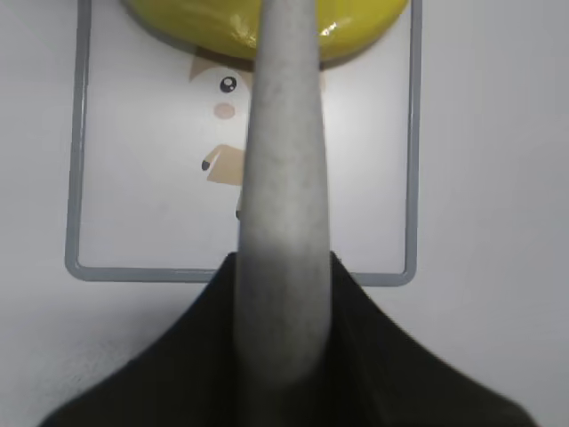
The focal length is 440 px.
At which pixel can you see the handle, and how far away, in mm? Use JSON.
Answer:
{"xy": [282, 195], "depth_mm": 87}

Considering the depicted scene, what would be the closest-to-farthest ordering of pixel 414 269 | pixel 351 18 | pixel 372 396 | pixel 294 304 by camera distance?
1. pixel 372 396
2. pixel 294 304
3. pixel 351 18
4. pixel 414 269

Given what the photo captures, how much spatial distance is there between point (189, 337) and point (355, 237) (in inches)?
8.65

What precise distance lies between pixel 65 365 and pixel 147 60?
20.0 cm

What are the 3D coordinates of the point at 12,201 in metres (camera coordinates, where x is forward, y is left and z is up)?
(0.276, 0.172, -0.003)

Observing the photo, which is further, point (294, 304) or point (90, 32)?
point (90, 32)

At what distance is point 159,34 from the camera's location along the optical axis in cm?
28.2

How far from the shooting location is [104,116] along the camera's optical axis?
279 mm

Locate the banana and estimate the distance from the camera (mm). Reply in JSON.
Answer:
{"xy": [355, 26], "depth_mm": 261}

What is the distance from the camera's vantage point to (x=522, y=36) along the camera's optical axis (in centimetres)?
30.3

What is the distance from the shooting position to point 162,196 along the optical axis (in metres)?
0.280

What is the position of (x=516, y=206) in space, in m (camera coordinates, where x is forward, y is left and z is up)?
(0.302, -0.158, -0.007)

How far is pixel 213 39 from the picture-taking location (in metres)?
0.264

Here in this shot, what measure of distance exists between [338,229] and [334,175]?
0.036m

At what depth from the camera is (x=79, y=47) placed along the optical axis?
28.0 centimetres

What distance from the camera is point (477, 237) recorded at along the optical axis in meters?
0.299

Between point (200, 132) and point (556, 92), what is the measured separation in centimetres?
24.6

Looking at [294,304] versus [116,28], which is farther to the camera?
[116,28]

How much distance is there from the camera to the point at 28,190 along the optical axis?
27.7 centimetres
